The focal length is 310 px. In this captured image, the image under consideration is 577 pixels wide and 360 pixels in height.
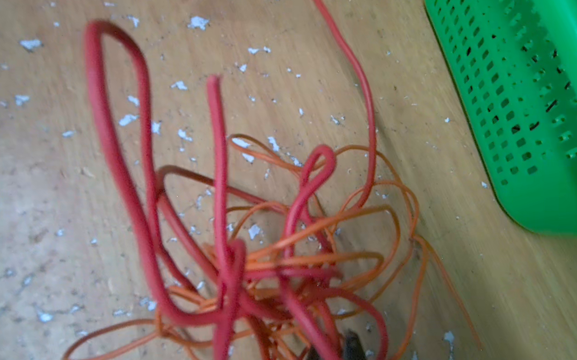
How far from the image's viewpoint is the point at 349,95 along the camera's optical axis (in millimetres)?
190

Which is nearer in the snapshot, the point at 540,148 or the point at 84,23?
the point at 540,148

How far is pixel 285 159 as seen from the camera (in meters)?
0.17

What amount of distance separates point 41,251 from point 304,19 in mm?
179

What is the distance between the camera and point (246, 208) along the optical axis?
161mm

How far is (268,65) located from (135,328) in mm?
141

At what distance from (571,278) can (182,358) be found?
22.9cm

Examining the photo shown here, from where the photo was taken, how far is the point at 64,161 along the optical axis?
0.16 meters

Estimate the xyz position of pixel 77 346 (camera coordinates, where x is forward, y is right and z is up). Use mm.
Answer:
(137, -82, -62)

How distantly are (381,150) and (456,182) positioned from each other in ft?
0.17

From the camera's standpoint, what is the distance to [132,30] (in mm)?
181

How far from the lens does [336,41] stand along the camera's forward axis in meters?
0.20

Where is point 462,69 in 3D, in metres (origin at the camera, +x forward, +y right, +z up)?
(0.187, 0.115, 0.068)

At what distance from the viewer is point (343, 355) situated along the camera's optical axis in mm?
82

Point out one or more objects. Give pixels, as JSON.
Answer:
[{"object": "red wire", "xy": [115, 142]}, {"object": "orange wire", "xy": [106, 339]}]

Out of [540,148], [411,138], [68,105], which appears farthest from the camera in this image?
[411,138]

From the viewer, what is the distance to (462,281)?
166mm

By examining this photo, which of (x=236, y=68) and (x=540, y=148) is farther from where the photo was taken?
(x=236, y=68)
